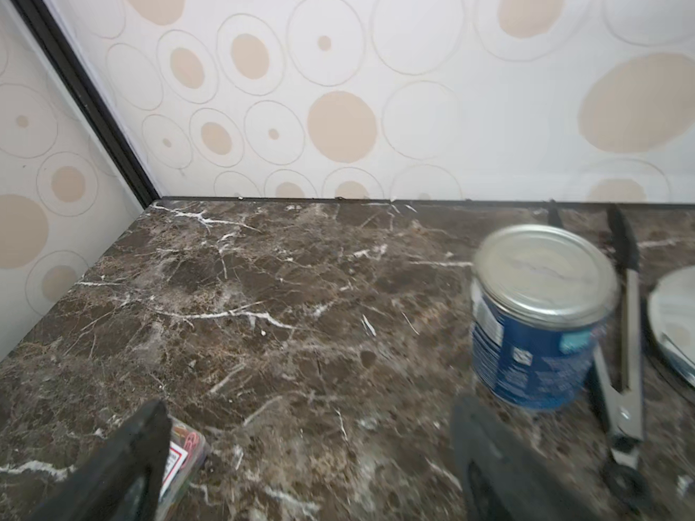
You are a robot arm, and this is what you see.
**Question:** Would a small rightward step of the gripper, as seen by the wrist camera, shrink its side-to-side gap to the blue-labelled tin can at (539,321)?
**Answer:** Yes

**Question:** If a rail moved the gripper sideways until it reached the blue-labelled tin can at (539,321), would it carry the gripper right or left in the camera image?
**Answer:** Right

